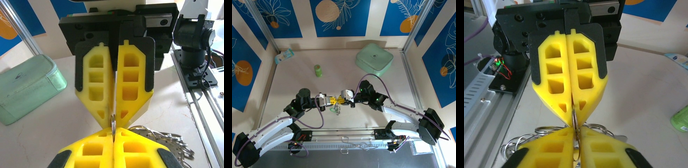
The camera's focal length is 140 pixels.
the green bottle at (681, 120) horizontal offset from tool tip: 267 millimetres right.
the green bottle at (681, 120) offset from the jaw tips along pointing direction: 202 millimetres.
